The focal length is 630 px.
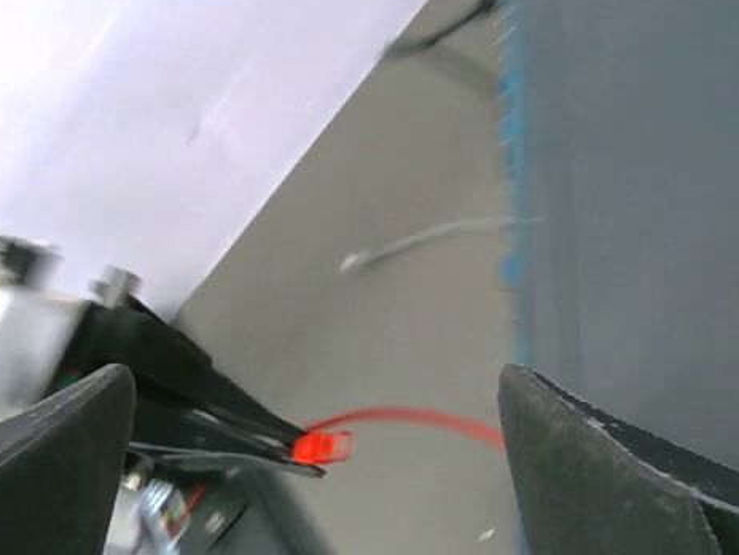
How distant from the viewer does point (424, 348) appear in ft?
2.026

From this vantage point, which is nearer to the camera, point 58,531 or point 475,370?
point 58,531

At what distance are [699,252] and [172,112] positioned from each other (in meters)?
0.769

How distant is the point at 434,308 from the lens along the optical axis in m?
0.634

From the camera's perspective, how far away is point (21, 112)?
73.2cm

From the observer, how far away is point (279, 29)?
0.867 metres

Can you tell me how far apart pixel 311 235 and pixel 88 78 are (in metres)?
0.338

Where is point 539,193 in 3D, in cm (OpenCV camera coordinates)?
(6.5, -3.2, 24.4)

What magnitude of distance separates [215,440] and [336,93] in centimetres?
77.3

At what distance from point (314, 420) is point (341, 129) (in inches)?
16.31

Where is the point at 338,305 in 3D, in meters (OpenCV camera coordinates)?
(-0.036, 0.032, 0.711)

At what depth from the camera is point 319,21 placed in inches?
35.25

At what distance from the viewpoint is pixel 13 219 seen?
2.556ft

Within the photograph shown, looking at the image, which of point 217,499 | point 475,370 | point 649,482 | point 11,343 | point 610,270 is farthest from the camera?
point 217,499

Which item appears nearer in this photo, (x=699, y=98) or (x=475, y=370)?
(x=699, y=98)

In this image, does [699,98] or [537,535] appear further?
[699,98]

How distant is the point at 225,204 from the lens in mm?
940

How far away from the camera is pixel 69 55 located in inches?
28.93

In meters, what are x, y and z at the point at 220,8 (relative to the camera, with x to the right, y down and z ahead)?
(-0.195, -0.351, 0.811)

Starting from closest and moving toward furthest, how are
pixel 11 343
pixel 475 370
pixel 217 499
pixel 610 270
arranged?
pixel 11 343, pixel 610 270, pixel 475 370, pixel 217 499

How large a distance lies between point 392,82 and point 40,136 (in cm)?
45.9

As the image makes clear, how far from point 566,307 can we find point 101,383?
15.3cm

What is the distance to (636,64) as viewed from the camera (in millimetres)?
243
